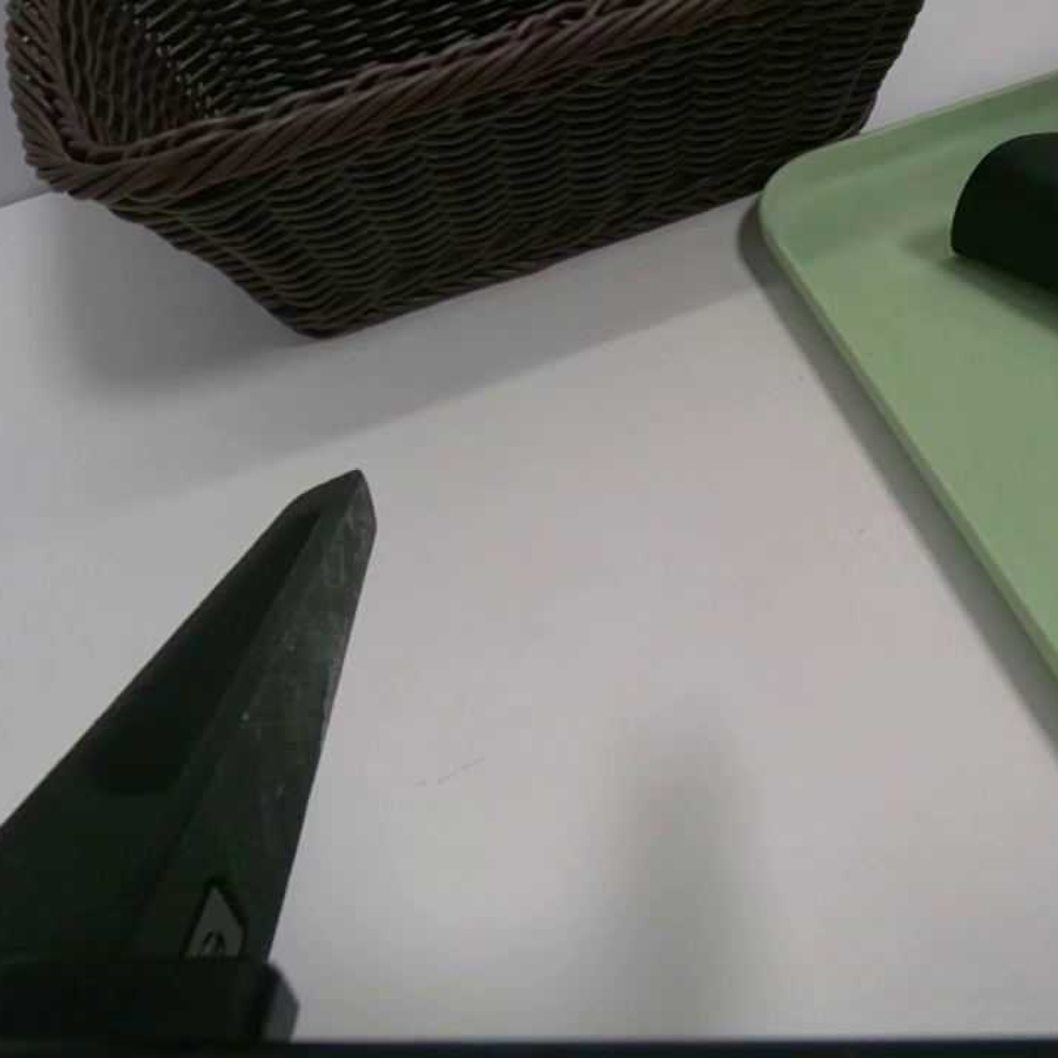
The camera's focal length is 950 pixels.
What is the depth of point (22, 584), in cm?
30.0
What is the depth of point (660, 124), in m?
0.305
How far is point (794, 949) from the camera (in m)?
0.210
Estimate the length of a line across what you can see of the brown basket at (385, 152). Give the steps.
Physical span: about 23.6 cm
Edge pixels: (34, 168), (775, 168)
Span in pixels = 775 - 34 = 741 px
